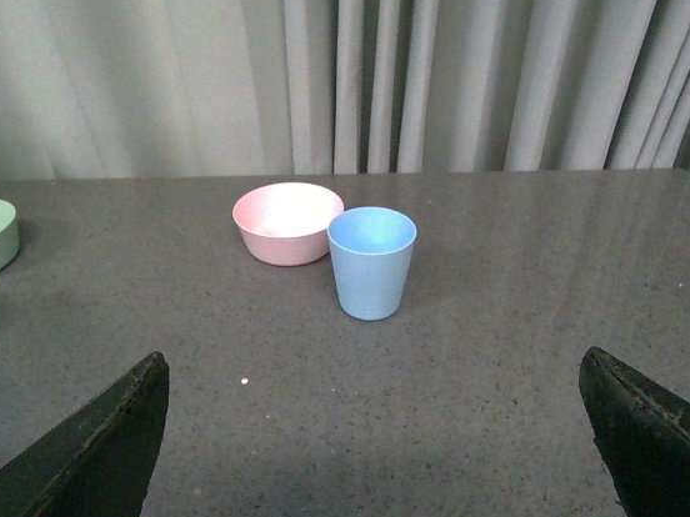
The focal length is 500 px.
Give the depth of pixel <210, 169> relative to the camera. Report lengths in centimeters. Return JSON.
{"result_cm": 72.4}
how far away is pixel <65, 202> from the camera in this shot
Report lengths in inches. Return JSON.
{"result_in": 25.7}
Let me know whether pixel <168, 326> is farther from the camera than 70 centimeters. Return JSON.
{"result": false}
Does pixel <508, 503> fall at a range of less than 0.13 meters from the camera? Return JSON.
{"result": false}
